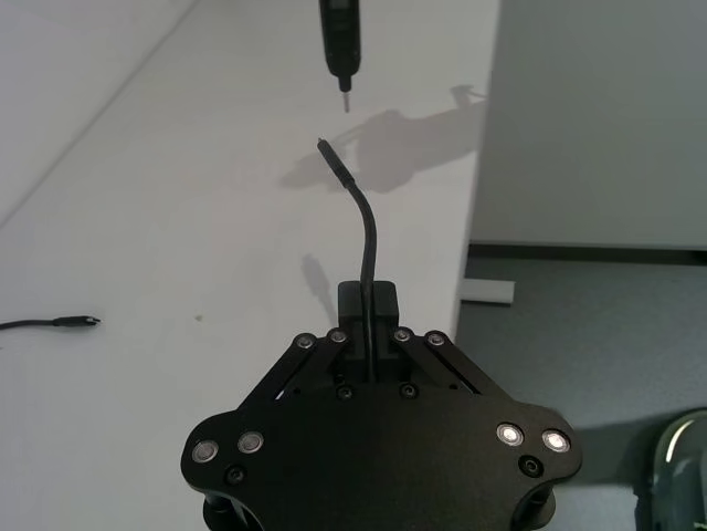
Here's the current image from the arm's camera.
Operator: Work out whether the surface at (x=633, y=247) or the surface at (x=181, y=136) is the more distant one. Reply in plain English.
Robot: Of the surface at (x=633, y=247) and the surface at (x=181, y=136), the one sitting further away is the surface at (x=633, y=247).
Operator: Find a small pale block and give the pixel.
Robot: (x=486, y=290)
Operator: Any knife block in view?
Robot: no
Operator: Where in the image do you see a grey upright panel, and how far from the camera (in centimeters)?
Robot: (x=597, y=111), 89.7 cm
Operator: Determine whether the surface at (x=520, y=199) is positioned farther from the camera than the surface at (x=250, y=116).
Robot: yes
